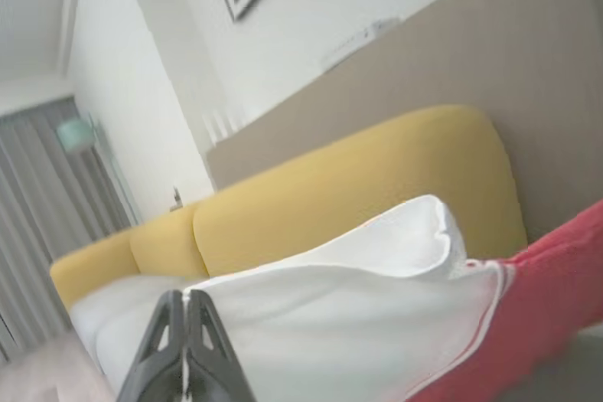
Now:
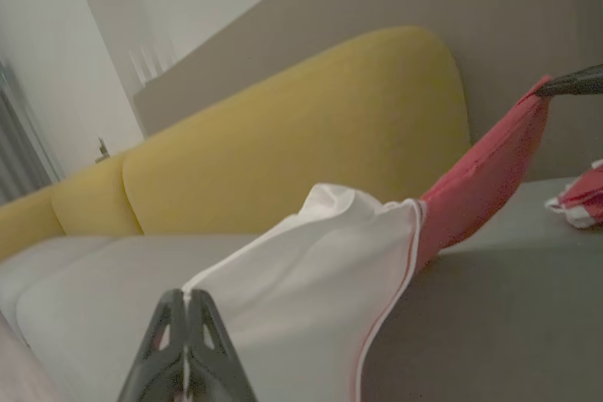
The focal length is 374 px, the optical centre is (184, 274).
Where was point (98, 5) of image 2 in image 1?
[177, 77]
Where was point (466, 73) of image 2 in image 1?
[513, 143]
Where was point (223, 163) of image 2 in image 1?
[282, 222]
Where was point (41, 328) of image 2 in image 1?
[118, 361]
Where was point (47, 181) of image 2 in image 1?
[127, 225]
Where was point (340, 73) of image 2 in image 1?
[383, 152]
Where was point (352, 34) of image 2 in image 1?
[403, 106]
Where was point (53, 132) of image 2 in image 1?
[134, 181]
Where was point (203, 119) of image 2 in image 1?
[265, 182]
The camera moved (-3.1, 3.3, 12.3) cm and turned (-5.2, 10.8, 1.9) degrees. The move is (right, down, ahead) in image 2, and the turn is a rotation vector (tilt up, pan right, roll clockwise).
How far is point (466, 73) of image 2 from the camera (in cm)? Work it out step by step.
In image 1: (513, 143)
Lens distortion: too large to triangulate
Estimated depth ≈ 72.7 cm
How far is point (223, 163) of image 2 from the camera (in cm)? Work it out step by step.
In image 1: (282, 222)
Lens distortion: small
Corrected for the turn = (282, 222) rotated by (5.2, -10.8, -1.9) degrees = (208, 187)
Disparity in y = 187 − 163 = 24 px
Pixels from centre = 187 − 274 = -87 px
Depth = (focal length × move down − pixels from centre × move ahead) ÷ disparity = (374 × 3.3 − (-87) × 12.3) ÷ 24 = (1234.2 − (-1070.1)) ÷ 24 = 2304.3 ÷ 24 = 96.0 cm
